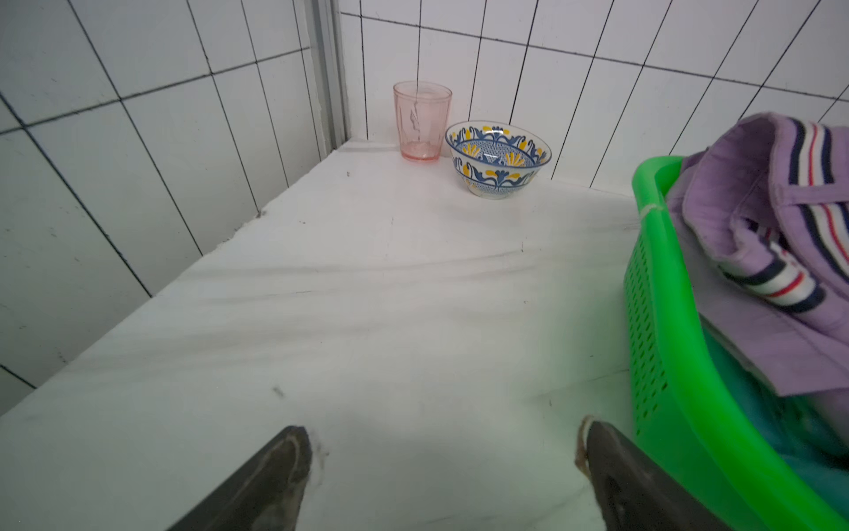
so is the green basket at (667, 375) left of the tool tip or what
No
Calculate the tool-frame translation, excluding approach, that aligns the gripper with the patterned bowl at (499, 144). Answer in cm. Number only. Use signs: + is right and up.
9.4, 4.2
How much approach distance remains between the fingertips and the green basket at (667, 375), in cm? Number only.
1.8
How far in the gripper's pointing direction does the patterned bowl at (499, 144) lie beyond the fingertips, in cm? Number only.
35.9
